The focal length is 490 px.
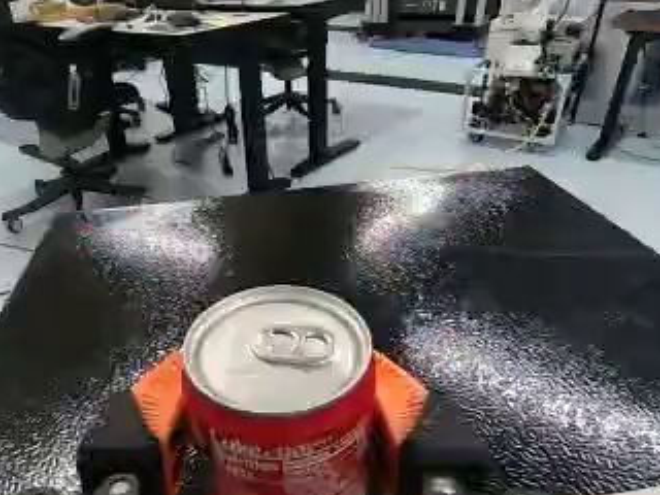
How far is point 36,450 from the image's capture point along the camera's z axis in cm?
22.1

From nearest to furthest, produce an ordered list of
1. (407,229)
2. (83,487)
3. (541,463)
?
(83,487) < (541,463) < (407,229)

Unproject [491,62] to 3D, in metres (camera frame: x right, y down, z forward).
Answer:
(0.859, -0.983, 2.852)

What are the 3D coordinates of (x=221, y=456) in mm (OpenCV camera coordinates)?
(-31, 59, 132)

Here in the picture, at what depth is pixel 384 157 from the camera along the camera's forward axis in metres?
2.801

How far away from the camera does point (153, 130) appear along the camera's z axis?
3.180 metres

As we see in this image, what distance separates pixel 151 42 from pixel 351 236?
4.814 feet

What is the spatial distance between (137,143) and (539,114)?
7.452ft

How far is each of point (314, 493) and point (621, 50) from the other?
11.100ft

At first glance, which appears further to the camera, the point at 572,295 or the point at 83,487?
the point at 572,295

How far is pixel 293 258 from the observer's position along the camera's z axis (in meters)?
0.376

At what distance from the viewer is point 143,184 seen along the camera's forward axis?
2491mm

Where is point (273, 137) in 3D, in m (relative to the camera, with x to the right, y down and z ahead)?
(-0.361, -0.668, 3.082)

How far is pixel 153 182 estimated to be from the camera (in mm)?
2514

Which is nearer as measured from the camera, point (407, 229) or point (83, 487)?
point (83, 487)

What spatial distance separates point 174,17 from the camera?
185.7 cm

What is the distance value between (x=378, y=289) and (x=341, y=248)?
0.059m

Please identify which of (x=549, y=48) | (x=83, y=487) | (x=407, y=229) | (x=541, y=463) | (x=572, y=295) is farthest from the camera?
(x=549, y=48)

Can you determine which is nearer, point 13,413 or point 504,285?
point 13,413

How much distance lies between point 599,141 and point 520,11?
79.4 cm

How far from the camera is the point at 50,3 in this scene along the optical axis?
214.2 centimetres

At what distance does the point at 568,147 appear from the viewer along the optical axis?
9.680 feet

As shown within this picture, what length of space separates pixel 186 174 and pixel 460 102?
2.160 m
